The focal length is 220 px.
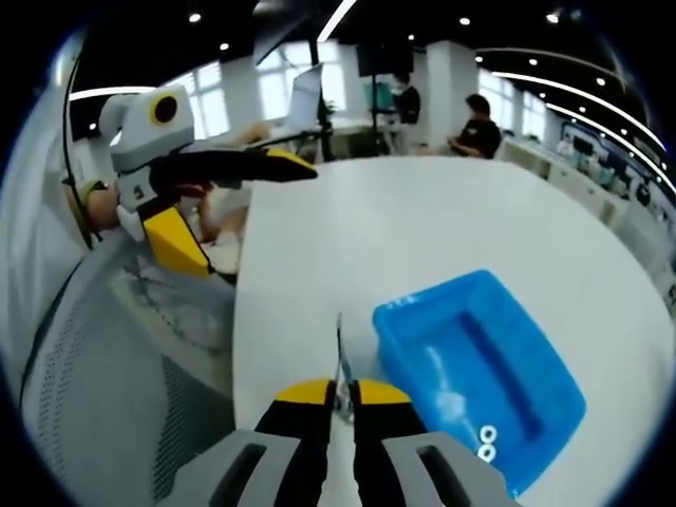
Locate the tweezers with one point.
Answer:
(341, 364)

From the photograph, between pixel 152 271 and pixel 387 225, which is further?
pixel 387 225

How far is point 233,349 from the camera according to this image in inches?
7.52

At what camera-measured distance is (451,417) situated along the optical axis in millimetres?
129

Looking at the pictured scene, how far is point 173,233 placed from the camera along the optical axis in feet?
0.30

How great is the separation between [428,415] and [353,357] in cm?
9.0

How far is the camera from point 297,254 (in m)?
0.30

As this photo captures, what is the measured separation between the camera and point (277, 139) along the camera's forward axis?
0.57m

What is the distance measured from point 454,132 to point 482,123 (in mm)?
1741

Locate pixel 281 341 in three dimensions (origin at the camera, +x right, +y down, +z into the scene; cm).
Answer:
(-5.5, 6.7, 19.8)

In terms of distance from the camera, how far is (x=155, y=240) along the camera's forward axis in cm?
9.0

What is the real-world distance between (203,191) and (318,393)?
206mm

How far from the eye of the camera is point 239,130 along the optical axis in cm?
291.5

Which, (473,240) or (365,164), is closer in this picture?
(473,240)

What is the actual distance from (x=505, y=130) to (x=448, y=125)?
2.16 m

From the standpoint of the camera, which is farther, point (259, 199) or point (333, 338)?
point (259, 199)

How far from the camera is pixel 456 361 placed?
164 millimetres

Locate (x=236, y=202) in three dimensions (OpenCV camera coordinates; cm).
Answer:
(-44.4, -29.0, 84.8)
